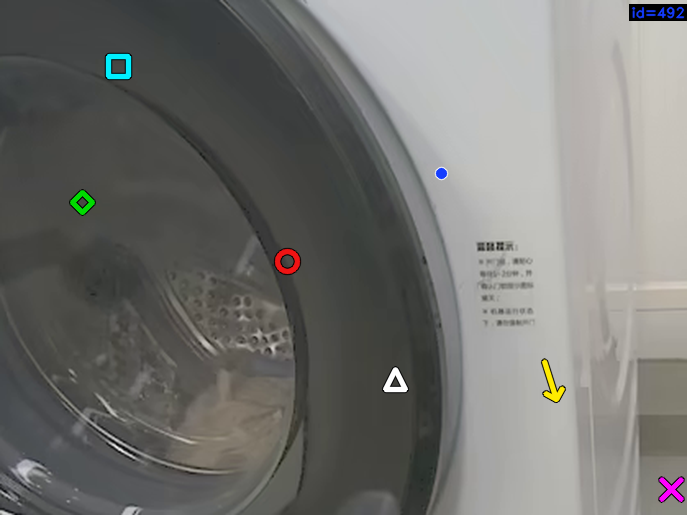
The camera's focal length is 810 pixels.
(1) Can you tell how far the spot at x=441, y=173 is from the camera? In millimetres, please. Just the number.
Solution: 408
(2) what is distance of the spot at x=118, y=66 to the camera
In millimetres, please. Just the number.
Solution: 447
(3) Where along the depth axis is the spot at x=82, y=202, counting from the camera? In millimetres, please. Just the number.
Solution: 540
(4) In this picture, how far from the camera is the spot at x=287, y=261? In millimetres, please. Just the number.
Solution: 433
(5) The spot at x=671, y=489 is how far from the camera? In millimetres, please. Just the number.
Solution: 996
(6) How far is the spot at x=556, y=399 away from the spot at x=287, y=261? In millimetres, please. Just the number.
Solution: 157
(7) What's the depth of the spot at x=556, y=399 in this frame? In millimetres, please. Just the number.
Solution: 413
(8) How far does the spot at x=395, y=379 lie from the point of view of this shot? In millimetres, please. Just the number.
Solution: 403
